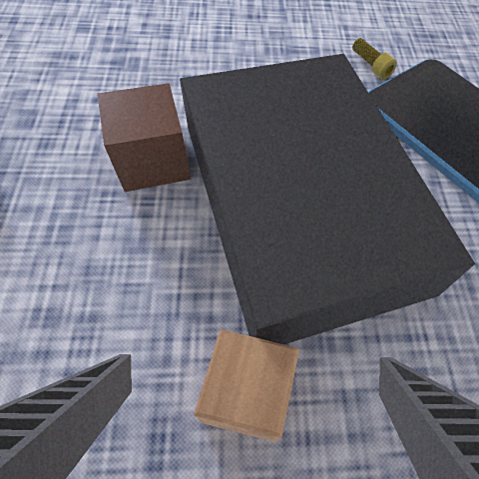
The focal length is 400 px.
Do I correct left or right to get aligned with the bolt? right
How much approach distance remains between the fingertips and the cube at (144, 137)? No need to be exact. 6 cm
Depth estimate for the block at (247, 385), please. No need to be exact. 14 cm
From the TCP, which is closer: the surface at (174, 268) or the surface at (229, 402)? the surface at (229, 402)
